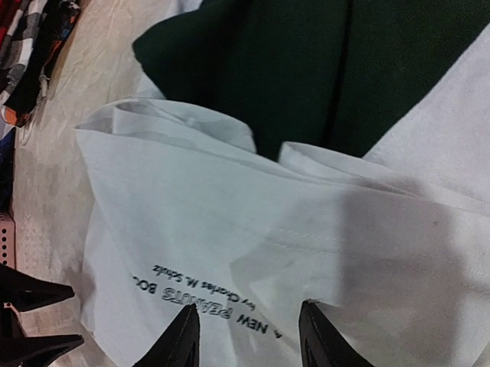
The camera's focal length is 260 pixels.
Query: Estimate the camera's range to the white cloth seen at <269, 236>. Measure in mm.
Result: ~105 mm.
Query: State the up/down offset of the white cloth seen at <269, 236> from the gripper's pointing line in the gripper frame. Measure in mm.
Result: Up by 23 mm.
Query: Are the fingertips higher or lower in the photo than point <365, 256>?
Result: Lower.
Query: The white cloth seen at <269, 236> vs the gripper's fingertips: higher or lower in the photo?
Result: Higher.
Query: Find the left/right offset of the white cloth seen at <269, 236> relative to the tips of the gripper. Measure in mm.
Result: Right by 9 mm.
